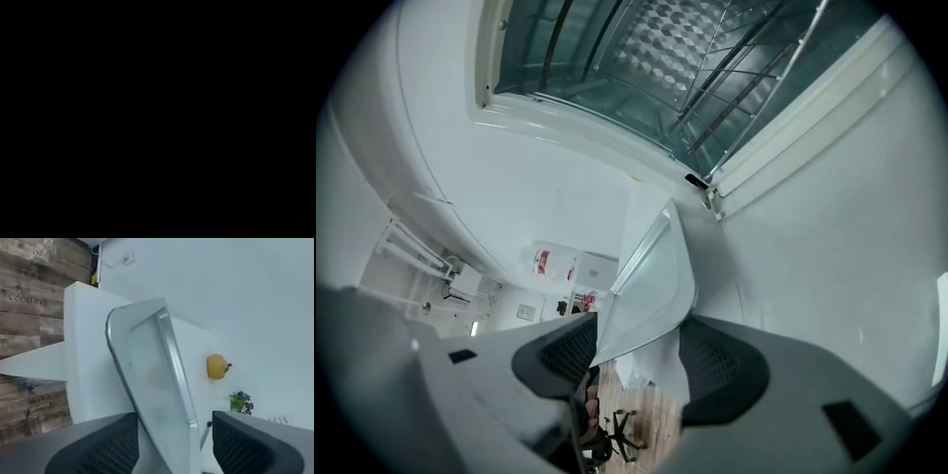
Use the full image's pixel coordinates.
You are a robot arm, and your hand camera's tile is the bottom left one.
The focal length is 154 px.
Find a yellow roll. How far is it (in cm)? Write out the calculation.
Position in the image: (217, 367)
Endpoints: (219, 354), (219, 380)
Size in pixels = 380 - 354 = 26 px
Actual size ≈ 9.7 cm
Distance = focal length · actual size / size in pixels = 154 · 9.7 / 26 = 57.5 cm
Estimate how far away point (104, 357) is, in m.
0.15
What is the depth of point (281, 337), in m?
0.56
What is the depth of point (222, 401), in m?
0.60
